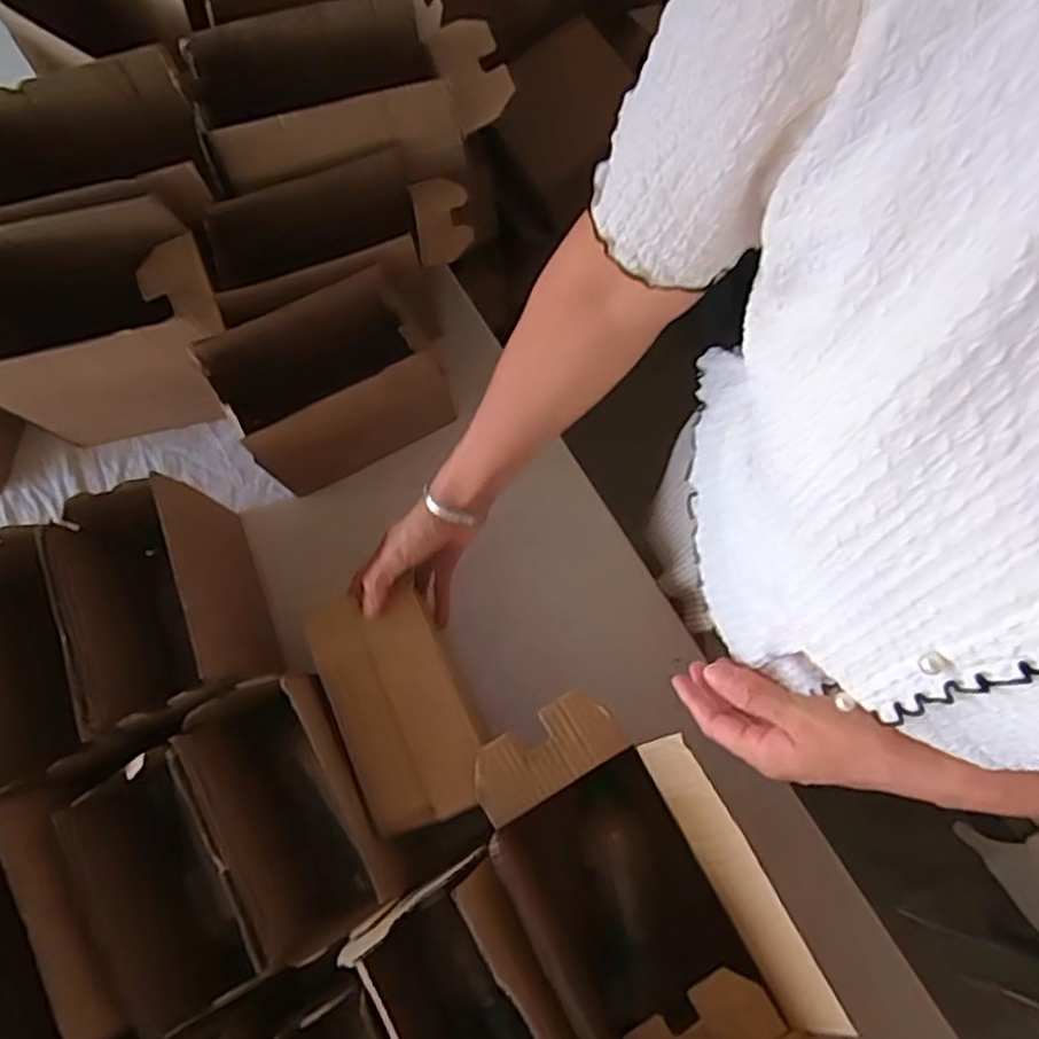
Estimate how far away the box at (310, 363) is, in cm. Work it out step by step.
Edge pixels: (213, 389), (429, 295)
Actual size ~ 23.5 cm
Size in the image = sqrt((429 - 213)**2 + (389 - 295)**2) = 236 px
Focal length ~ 740 px
Depth = focal length * actual size / size in the image = 740 * 23.5 / 236 = 73.7 cm
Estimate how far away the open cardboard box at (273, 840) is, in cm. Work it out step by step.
Edge pixels: (236, 689), (340, 939)
Actual size ~ 23.6 cm
Size in the image = sqrt((340 - 236)**2 + (939 - 689)**2) = 271 px
Depth = focal length * actual size / size in the image = 740 * 23.6 / 271 = 64.4 cm
